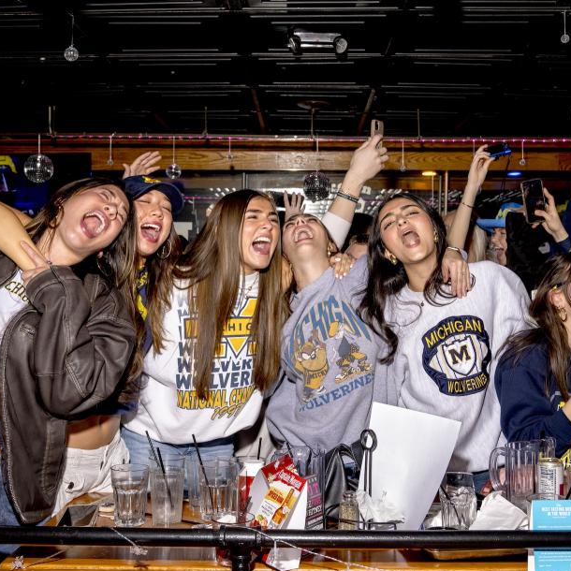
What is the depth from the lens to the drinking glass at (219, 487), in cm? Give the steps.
Opposite edges: (219, 459), (219, 522)
Physical size parallel to the image plane ≈ 18.9 cm
Size in the image = 522 - 459 = 63 px
Focal length ≈ 650 px
Depth = focal length * physical size / size in the image = 650 * 18.9 / 63 = 195.0 cm
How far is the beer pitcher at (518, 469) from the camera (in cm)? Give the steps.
Opposite edges: (524, 440), (524, 509)
Physical size parallel to the image plane ≈ 20.8 cm
Size in the image = 509 - 440 = 69 px
Depth = focal length * physical size / size in the image = 650 * 20.8 / 69 = 195.9 cm
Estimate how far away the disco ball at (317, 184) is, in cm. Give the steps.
Opposite edges: (317, 170), (317, 201)
Physical size parallel to the image plane ≈ 23.1 cm
Size in the image = 201 - 170 = 31 px
Depth = focal length * physical size / size in the image = 650 * 23.1 / 31 = 484.4 cm
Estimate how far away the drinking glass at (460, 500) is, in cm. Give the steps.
Opposite edges: (457, 472), (461, 529)
Physical size parallel to the image plane ≈ 17.3 cm
Size in the image = sqrt((461 - 457)^2 + (529 - 472)^2) = 57 px
Depth = focal length * physical size / size in the image = 650 * 17.3 / 57 = 197.3 cm
